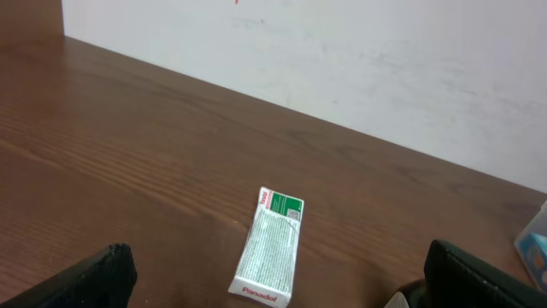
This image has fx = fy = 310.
Estimate the extra distance from the camera to the spot at pixel x=540, y=99 compared with the spot at pixel x=83, y=234. Reply in plain English.
From the camera, the spot at pixel x=540, y=99 is more distant than the spot at pixel x=83, y=234 by 24.0 cm.
Give the 3D distance separating the spot at pixel x=540, y=99 and the spot at pixel x=337, y=261. Reply in plain English.
Going straight from the spot at pixel x=540, y=99 to the spot at pixel x=337, y=261 covers 47.7 cm.
If I drew a straight line from the spot at pixel x=176, y=266 to the spot at pixel x=117, y=76, how long would it be? Reply in plain English.
The distance separating the spot at pixel x=176, y=266 and the spot at pixel x=117, y=76 is roughly 41.5 cm.
Give the depth of the spot at pixel x=176, y=266 relative to the camera. Reply in plain English.
The camera sees the spot at pixel x=176, y=266 at a depth of 27.2 cm.
